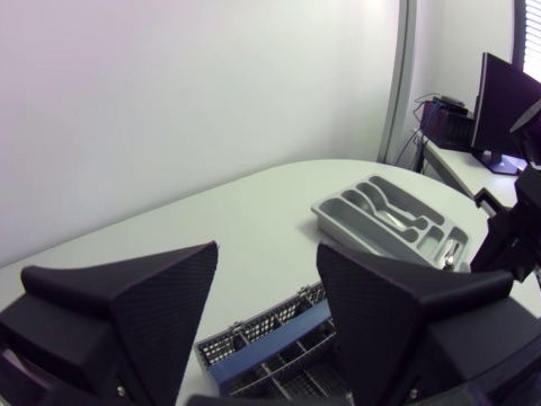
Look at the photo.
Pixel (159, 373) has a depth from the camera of 2.3 in.
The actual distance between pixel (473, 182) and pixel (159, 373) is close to 46.9 in.
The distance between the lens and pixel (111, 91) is 17.7 in.
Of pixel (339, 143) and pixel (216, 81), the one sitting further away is pixel (339, 143).
